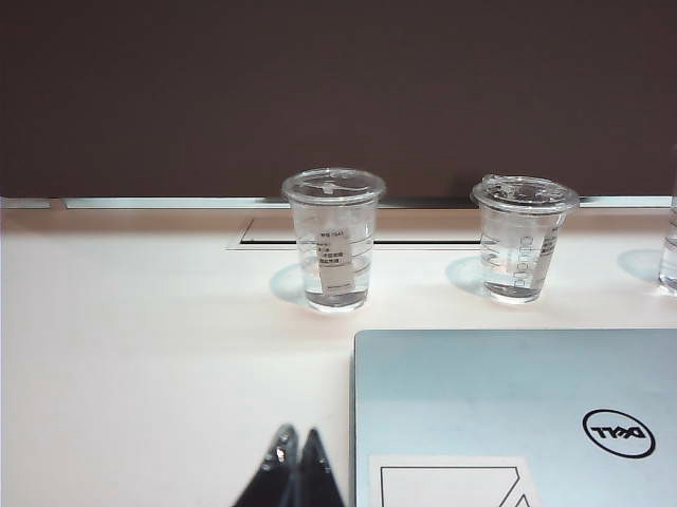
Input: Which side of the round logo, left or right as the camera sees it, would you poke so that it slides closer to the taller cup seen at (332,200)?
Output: right
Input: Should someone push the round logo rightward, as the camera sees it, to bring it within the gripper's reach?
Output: no
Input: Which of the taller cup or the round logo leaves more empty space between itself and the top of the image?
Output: the round logo
